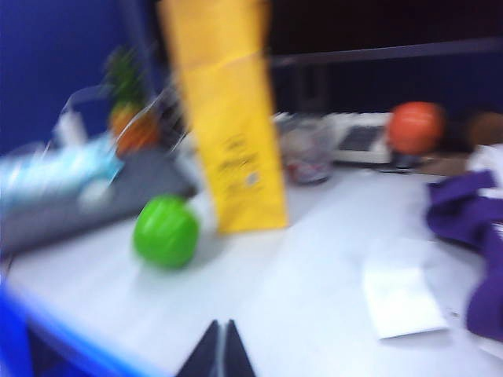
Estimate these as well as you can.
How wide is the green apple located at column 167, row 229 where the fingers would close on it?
6.9 cm
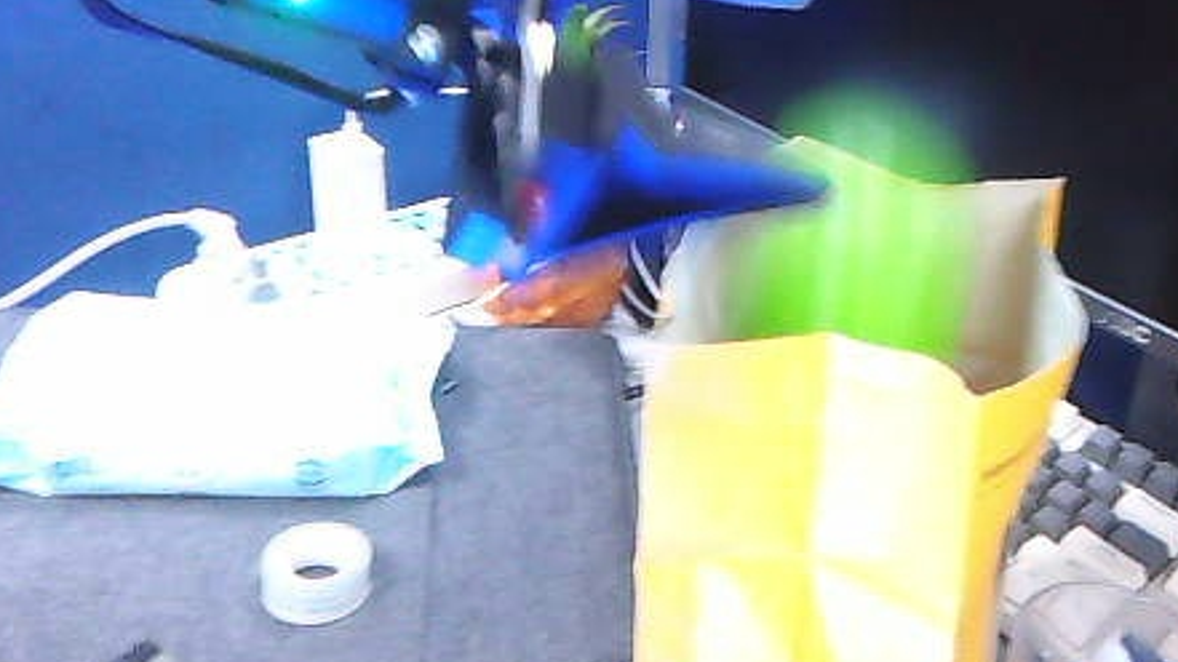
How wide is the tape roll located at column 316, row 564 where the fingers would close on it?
4.9 cm
